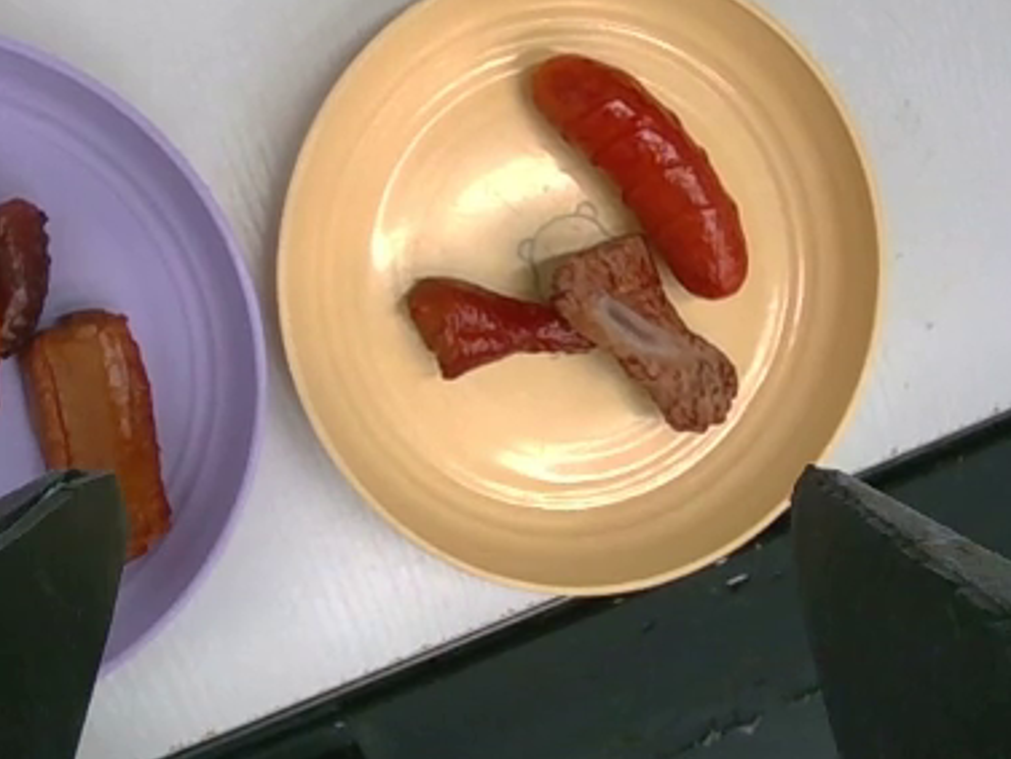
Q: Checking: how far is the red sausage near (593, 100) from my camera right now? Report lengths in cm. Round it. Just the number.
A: 36
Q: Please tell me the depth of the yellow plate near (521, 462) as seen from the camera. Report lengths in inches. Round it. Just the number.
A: 15
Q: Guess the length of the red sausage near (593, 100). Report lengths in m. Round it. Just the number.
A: 0.09
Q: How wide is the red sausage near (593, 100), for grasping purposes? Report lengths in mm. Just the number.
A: 27
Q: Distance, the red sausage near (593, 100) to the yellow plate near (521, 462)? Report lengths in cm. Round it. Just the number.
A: 12
